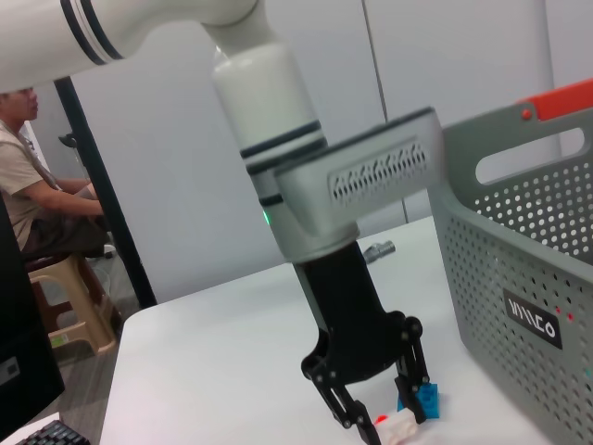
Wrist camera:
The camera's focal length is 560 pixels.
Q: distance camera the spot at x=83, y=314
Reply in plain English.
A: Along the camera's viewing axis, the spot at x=83, y=314 is 235.4 centimeters out.
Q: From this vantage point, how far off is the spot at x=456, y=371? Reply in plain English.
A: The range from the camera to the spot at x=456, y=371 is 48.1 centimeters.
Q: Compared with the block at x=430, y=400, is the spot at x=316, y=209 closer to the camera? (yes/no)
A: yes
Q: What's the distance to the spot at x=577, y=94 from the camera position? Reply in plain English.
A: The spot at x=577, y=94 has a depth from the camera of 50.5 centimeters.
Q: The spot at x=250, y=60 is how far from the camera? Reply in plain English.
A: Seen from the camera, the spot at x=250, y=60 lies at a depth of 34.4 centimeters.
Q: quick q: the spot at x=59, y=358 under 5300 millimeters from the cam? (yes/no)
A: yes
